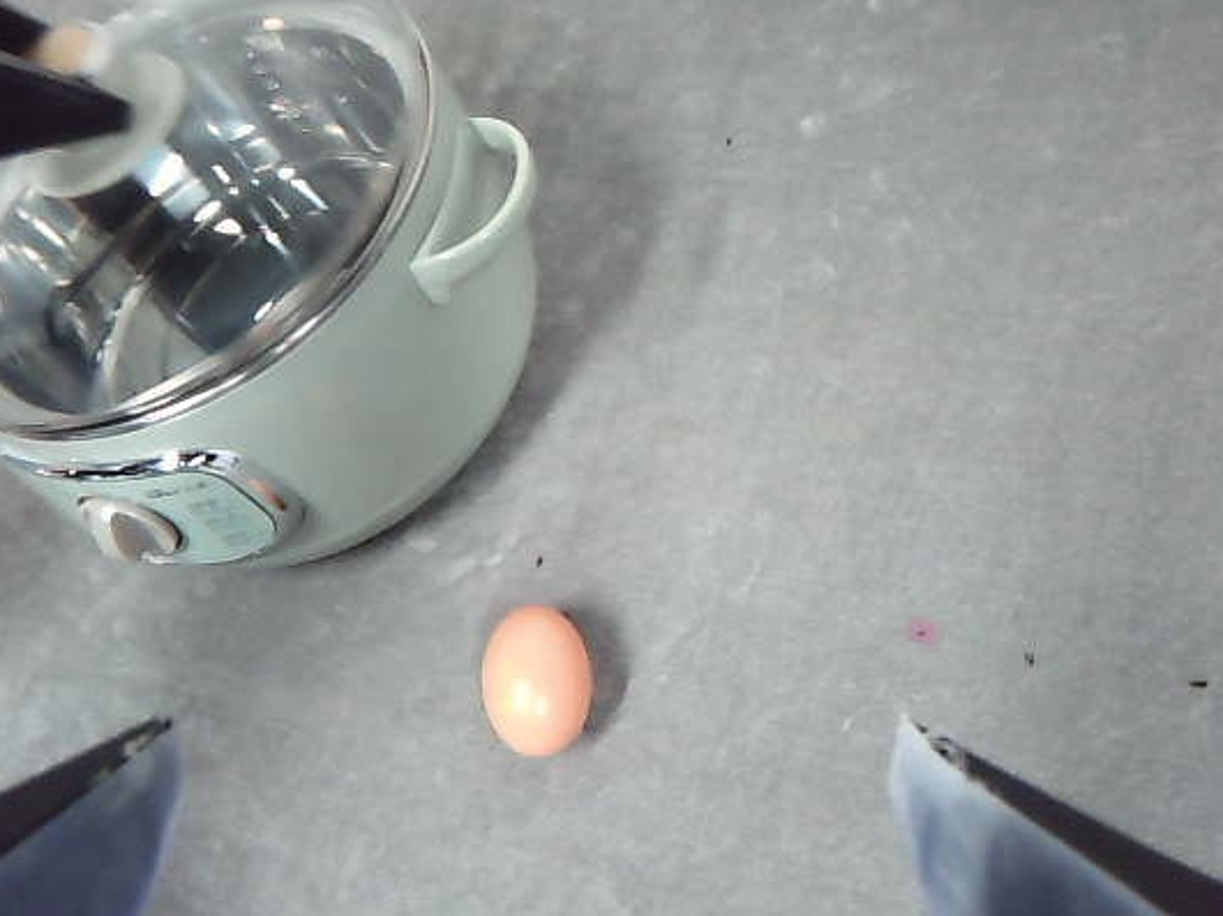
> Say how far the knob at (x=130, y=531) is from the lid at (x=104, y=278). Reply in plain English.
Straight-line distance, the knob at (x=130, y=531) to the lid at (x=104, y=278): 14.5 centimetres.
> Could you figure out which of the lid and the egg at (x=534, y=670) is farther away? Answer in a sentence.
Between the egg at (x=534, y=670) and the lid, the one that lies farther from the camera is the lid.
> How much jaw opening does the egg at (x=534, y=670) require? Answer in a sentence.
A gripper closing on the egg at (x=534, y=670) needs an opening of about 4.1 centimetres.
